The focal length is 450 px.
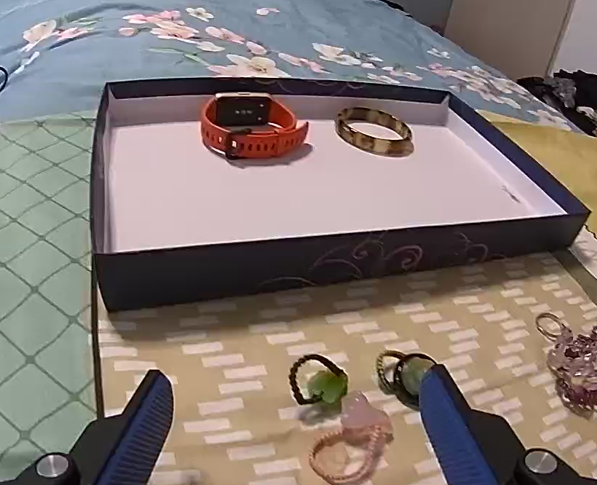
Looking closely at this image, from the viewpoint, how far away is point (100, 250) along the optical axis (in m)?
0.17

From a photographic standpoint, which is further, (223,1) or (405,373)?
(223,1)

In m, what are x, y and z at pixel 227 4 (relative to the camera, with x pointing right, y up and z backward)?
(-0.188, 0.640, -1.072)

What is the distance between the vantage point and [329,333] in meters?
0.19

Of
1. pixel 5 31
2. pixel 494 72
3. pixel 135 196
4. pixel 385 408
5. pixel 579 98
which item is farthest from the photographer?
pixel 579 98

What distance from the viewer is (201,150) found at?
0.928 feet

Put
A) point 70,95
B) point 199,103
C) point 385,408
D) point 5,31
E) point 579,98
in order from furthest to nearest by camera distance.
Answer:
point 579,98 > point 5,31 > point 70,95 > point 199,103 > point 385,408

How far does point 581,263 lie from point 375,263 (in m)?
0.17

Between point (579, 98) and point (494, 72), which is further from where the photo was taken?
point (579, 98)

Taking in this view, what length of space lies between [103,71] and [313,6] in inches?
35.22

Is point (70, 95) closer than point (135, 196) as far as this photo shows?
No

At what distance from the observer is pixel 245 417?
150mm

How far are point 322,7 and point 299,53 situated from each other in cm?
55.3

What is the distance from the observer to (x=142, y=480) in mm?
84

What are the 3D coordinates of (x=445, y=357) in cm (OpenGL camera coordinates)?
(6.5, -5.1, -18.7)

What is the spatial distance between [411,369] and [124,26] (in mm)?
683

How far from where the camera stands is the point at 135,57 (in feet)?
1.71

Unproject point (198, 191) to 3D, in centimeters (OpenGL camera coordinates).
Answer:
(-5.6, 2.9, -24.8)

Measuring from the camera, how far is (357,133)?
31.8 centimetres

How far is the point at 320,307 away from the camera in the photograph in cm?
19.9

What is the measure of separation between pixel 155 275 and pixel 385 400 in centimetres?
10.3

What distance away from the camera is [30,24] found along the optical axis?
0.71 metres

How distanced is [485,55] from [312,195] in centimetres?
240.1
